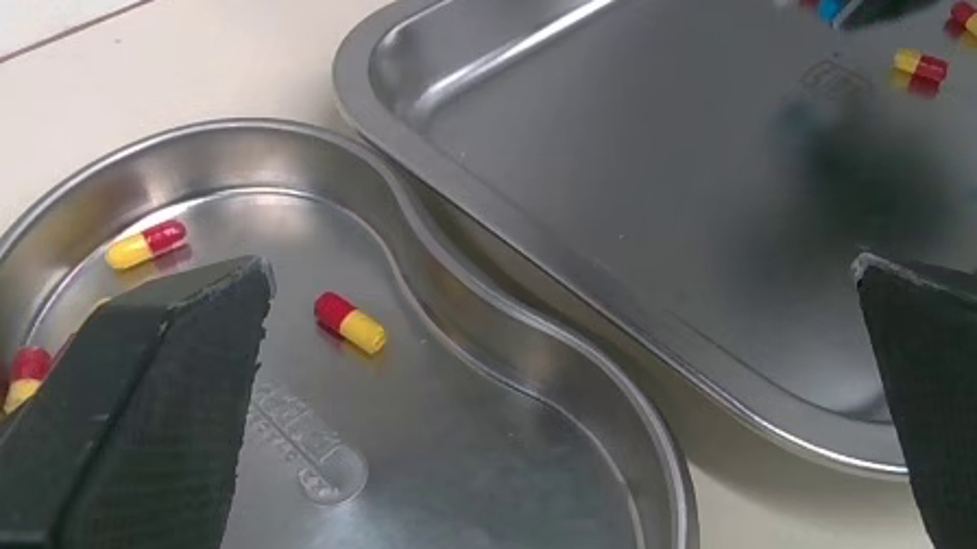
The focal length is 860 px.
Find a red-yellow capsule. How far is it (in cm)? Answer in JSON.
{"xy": [166, 236], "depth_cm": 22.6}
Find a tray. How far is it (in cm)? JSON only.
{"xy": [655, 127], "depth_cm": 27.3}
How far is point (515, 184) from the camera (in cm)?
25.1
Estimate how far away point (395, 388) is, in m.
0.201
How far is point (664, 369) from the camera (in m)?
0.189
